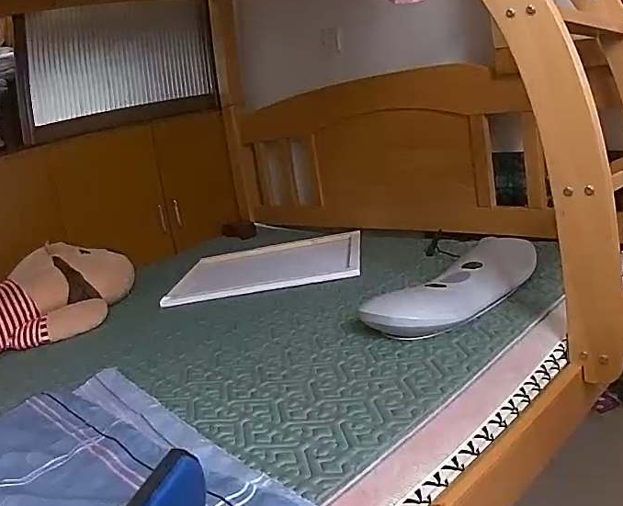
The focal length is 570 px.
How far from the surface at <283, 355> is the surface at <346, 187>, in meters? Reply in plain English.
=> Somewhere around 0.85 m.
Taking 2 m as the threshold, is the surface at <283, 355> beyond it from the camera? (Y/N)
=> N
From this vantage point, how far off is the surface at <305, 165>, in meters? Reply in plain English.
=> Looks like 1.82 m.
